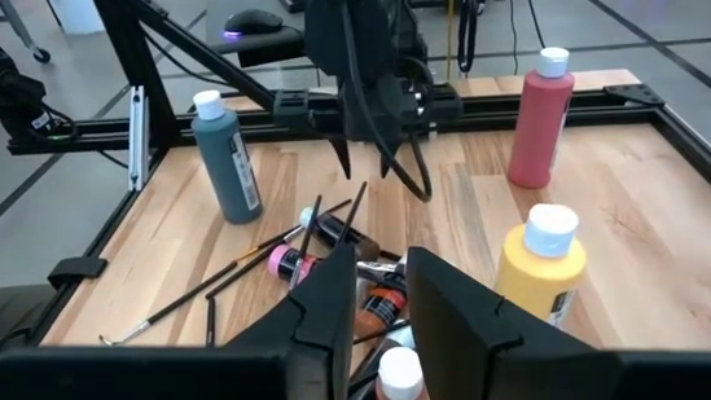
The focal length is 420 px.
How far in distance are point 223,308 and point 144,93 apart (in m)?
0.363

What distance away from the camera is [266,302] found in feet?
1.388

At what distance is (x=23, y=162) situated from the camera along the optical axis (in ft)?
7.355

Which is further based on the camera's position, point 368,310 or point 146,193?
point 146,193

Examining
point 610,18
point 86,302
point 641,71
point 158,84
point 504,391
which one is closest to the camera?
point 504,391

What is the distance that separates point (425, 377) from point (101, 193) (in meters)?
2.257

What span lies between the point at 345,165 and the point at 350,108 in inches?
4.91

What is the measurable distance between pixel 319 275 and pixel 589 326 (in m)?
0.375

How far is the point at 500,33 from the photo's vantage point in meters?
3.220

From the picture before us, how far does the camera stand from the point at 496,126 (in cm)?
62.7

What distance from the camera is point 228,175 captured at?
18.31 inches

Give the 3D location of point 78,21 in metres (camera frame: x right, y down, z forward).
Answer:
(-2.479, -1.598, 3.606)

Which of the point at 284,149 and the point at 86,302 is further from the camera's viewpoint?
the point at 284,149

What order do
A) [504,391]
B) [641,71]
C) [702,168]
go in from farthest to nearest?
[641,71], [702,168], [504,391]

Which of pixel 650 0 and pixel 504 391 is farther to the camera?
pixel 650 0

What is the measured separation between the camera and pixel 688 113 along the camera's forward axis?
7.160 feet

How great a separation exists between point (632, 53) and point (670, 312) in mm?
3013

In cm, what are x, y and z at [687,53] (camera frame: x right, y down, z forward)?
(209.5, -92.7, 268.6)

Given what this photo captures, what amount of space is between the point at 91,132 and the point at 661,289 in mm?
821

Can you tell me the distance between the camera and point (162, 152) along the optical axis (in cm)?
65.1

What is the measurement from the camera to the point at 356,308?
37.9 cm

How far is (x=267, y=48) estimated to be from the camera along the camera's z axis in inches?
32.88

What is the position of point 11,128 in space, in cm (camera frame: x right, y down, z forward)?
(-55.7, -11.5, 65.2)
